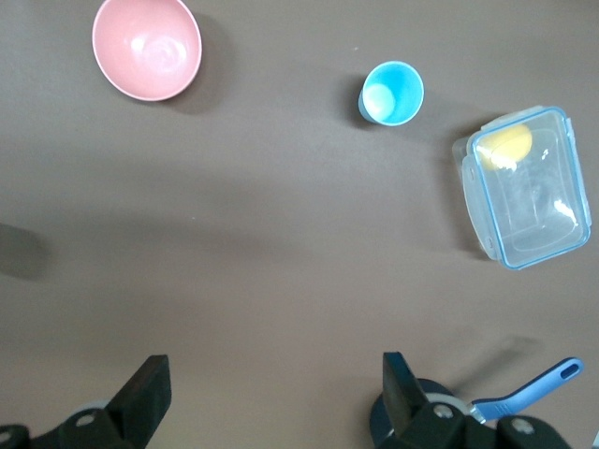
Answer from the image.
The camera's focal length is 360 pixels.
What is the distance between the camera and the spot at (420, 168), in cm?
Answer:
roughly 54.7 centimeters
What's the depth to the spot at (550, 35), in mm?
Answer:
roughly 517 millimeters
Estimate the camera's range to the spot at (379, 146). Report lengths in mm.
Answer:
roughly 538 millimeters
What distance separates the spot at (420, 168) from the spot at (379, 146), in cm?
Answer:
roughly 7.2 centimeters
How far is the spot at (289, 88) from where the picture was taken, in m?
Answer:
roughly 0.518 meters
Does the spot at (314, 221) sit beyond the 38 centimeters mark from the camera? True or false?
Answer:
true
